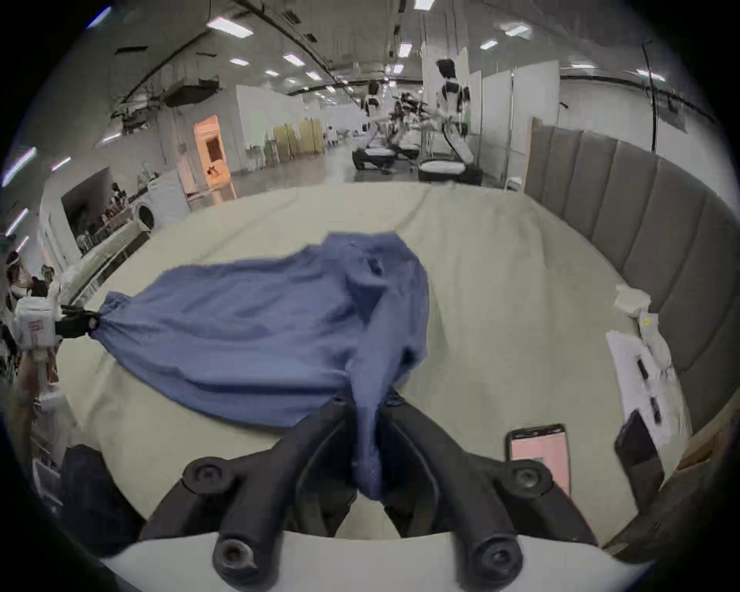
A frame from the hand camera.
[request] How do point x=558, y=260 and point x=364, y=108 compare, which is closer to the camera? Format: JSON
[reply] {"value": "point x=558, y=260"}
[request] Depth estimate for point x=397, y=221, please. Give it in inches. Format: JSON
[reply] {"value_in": 20.6}
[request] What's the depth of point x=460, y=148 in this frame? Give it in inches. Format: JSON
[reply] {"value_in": 72.2}
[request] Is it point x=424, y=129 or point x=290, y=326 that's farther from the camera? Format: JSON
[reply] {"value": "point x=424, y=129"}
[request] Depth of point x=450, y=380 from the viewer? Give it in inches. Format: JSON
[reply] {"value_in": 8.6}
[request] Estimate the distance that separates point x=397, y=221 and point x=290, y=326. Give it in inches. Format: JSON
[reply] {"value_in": 15.0}
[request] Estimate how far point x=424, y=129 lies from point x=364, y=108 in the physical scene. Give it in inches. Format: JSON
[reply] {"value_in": 40.5}
